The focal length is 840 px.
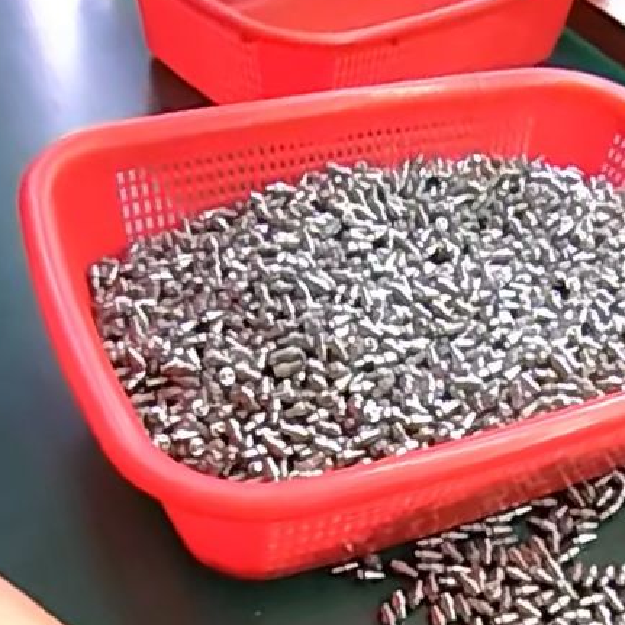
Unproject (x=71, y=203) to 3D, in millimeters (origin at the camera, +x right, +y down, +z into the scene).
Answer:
(-94, -41, 349)

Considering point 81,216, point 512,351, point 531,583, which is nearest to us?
point 531,583

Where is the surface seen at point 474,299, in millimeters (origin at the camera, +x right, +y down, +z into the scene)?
(66, -5, 341)

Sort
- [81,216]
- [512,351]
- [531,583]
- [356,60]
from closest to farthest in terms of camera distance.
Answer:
[531,583] < [512,351] < [81,216] < [356,60]

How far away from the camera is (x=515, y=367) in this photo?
0.305 metres

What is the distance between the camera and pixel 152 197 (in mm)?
372

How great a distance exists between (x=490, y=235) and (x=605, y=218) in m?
0.052

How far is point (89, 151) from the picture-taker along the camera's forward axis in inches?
13.78

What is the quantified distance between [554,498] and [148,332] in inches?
6.53

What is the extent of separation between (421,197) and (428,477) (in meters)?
0.186

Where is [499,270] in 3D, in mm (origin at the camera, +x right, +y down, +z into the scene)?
(80, -17, 358)

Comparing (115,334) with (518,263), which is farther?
(518,263)

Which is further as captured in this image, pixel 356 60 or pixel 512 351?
pixel 356 60

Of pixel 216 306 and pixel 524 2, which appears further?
pixel 524 2

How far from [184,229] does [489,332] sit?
136 mm

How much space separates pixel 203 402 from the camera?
0.992 ft

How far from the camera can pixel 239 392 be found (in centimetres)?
30.0

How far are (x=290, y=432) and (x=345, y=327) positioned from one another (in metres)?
0.048

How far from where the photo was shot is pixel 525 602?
277mm

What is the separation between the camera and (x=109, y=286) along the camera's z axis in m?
0.349

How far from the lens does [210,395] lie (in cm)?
30.4

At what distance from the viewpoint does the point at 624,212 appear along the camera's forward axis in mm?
387

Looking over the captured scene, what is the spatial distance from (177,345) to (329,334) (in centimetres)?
5.7
